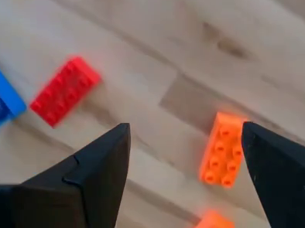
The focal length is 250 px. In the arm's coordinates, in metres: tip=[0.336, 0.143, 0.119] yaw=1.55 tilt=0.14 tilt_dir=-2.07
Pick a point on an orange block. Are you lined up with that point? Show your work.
Orange block: pixel (223, 148)
Where the gripper would land: (194, 70)
Offset right in the picture ≈ 0.029 m
Offset up in the picture ≈ -0.065 m
Picture right, in the arm's axes = (cos(yaw), sin(yaw)) = (cos(1.55), sin(1.55)) = (0.021, 1.000)
Picture up, in the arm's axes = (-sin(yaw), cos(yaw)) = (-1.000, 0.021)
Move = offset right × picture right + offset up × picture up = 0.029 × (0.021, 1.000) + (-0.065) × (-1.000, 0.021) = (0.066, 0.028) m
Goal = tip + move = (0.336, 0.143) + (0.066, 0.028) = (0.402, 0.171) m
Distance to move = √(0.066² + 0.028²) = 0.072 m
Lined up (within 0.02 m)? 0.072 ≥ 0.02, so no
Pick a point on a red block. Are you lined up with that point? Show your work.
Red block: pixel (64, 89)
Where the gripper would land: (194, 70)
Offset right in the picture ≈ -0.114 m
Offset up in the picture ≈ -0.015 m
Picture right, in the arm's axes = (cos(yaw), sin(yaw)) = (cos(1.55), sin(1.55)) = (0.021, 1.000)
Picture up, in the arm's axes = (-sin(yaw), cos(yaw)) = (-1.000, 0.021)
Move = offset right × picture right + offset up × picture up = -0.114 × (0.021, 1.000) + (-0.015) × (-1.000, 0.021) = (0.013, -0.114) m
Goal = tip + move = (0.336, 0.143) + (0.013, -0.114) = (0.349, 0.029) m
Distance to move = √(0.013² + (-0.114)²) = 0.115 m
Lined up (within 0.02 m)? 0.115 ≥ 0.02, so no
